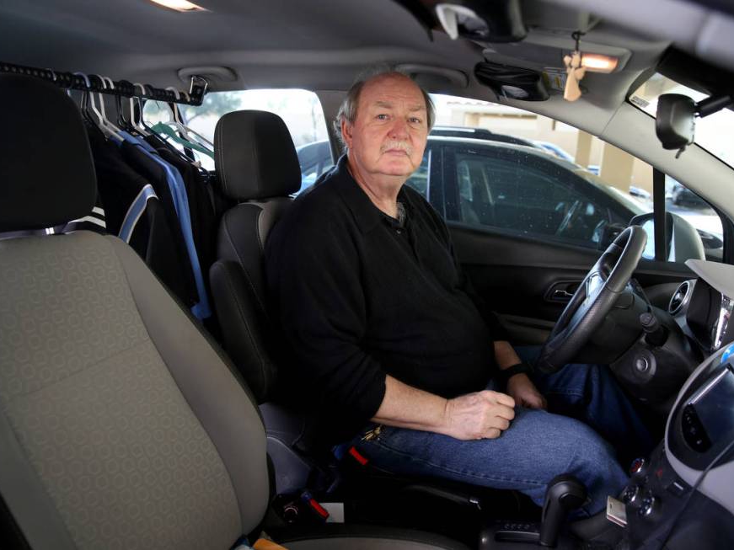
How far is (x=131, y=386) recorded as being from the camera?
104 centimetres

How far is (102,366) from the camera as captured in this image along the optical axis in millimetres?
1002

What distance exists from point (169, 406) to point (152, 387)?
5 cm

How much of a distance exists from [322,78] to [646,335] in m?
1.51

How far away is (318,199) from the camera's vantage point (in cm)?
160

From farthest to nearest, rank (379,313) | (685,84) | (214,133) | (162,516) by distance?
(214,133) > (379,313) > (685,84) > (162,516)

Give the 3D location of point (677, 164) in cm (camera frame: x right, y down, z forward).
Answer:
(88, -31, 170)

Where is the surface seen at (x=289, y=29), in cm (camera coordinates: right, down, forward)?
(-24, -76, 182)

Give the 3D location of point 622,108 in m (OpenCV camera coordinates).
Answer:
(0.73, -0.48, 1.71)

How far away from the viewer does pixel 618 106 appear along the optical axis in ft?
5.61

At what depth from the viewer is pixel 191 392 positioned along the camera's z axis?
114 cm

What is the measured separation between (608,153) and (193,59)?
1606mm

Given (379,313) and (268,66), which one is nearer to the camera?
(379,313)

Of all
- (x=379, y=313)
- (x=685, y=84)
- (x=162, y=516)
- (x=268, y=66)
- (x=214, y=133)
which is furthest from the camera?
(x=268, y=66)

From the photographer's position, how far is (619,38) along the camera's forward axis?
3.05ft

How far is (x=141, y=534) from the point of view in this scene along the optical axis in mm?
982

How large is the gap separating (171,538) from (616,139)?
157cm

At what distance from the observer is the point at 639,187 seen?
2.19 meters

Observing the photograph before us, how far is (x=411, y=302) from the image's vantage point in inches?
62.5

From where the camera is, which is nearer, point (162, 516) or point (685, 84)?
point (162, 516)

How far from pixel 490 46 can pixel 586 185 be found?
112 cm

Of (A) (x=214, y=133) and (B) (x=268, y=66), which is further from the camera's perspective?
(B) (x=268, y=66)

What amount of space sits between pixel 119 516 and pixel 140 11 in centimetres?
143
